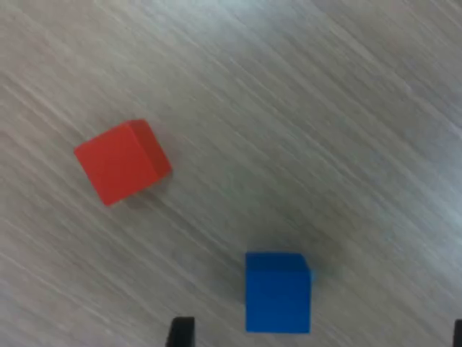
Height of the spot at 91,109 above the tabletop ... 0.0 cm
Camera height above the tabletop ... 19.2 cm
